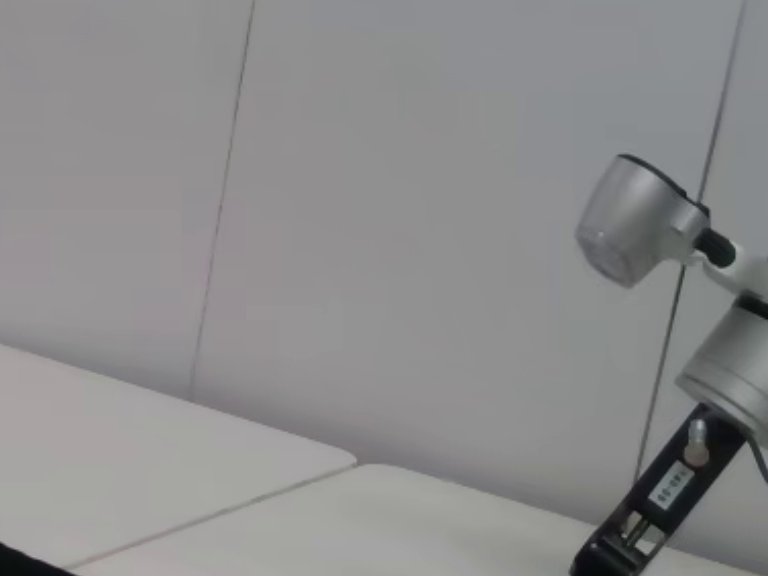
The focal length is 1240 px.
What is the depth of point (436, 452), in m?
0.918
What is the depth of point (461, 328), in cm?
90.4
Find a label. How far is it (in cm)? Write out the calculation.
Location: (667, 491)
Edge pixels: (656, 505), (686, 466)
Size in the image = sqrt((686 - 656)^2 + (505 - 466)^2) = 49 px
Real size: about 2.0 cm
Depth = focal length * real size / size in the image = 1240 * 2.0 / 49 = 50.6 cm
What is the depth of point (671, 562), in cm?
80.6
